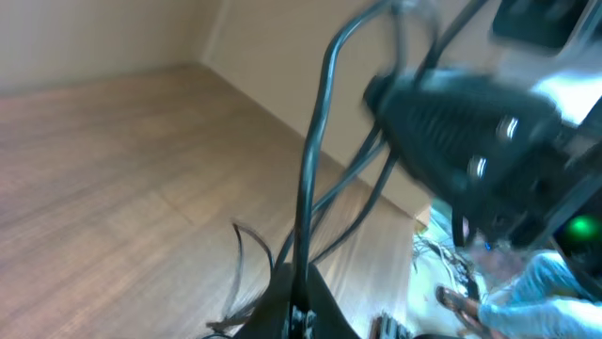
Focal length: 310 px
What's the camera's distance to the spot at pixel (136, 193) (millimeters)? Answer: That's 490 mm.
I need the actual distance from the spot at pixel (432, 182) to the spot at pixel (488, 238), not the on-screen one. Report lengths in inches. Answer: They're about 1.6 in apart.
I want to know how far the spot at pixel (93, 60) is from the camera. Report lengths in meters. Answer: It's 0.619 m away.
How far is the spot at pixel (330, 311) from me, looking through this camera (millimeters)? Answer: Around 64 mm.
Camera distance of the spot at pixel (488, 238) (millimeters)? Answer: Its depth is about 148 mm.
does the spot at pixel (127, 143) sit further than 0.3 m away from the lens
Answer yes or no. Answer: Yes
